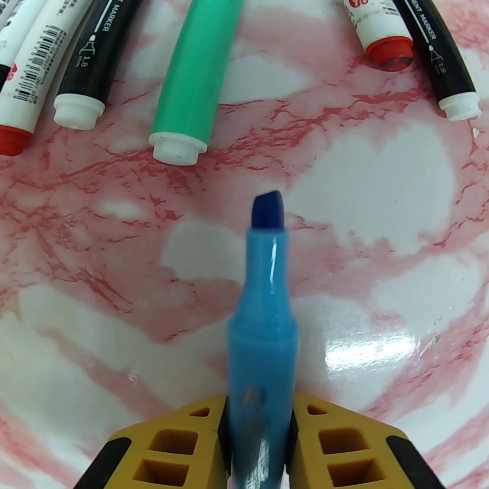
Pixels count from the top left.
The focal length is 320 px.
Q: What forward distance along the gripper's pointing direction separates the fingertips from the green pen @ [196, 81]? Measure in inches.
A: about 0.8 inches
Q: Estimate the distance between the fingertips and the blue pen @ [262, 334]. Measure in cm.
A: about 4.3 centimeters
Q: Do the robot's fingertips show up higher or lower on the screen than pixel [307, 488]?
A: higher
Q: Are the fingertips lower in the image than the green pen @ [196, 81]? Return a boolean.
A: true
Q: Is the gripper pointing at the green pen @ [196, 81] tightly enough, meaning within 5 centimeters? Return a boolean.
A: false
